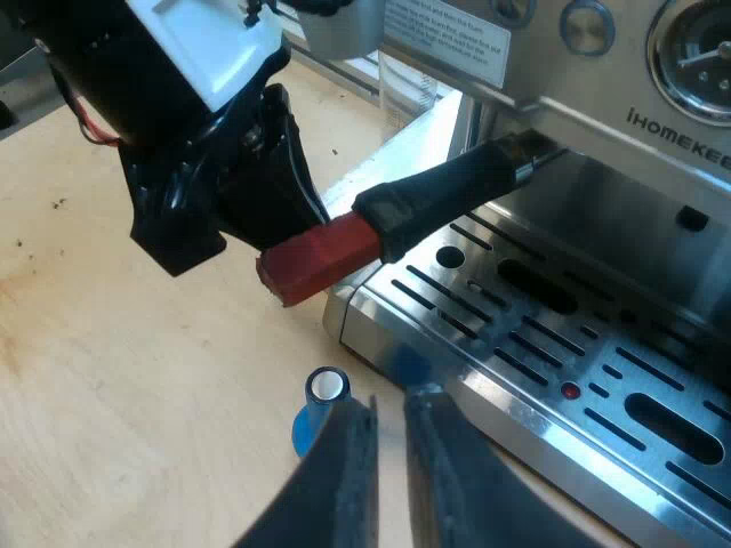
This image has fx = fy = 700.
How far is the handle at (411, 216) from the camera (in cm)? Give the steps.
Physical size ≈ 2.7 cm
Edges: (391, 182), (424, 237)
Apparent size = √((424 − 391)² + (237 − 182)²) = 64 px
Depth = focal length × physical size / apparent size = 700 × 2.7 / 64 = 29.5 cm
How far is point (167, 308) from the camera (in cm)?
49.8
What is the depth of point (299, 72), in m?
0.664
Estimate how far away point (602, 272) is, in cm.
44.8
